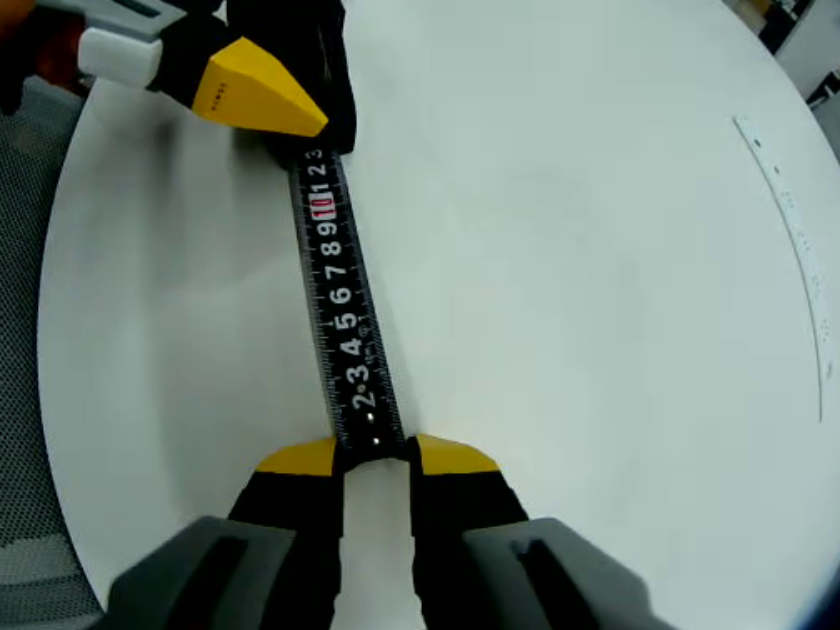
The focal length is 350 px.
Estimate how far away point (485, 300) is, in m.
0.14
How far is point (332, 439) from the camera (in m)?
0.10
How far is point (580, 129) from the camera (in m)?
0.16
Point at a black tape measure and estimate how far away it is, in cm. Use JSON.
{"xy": [359, 385], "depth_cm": 11.6}
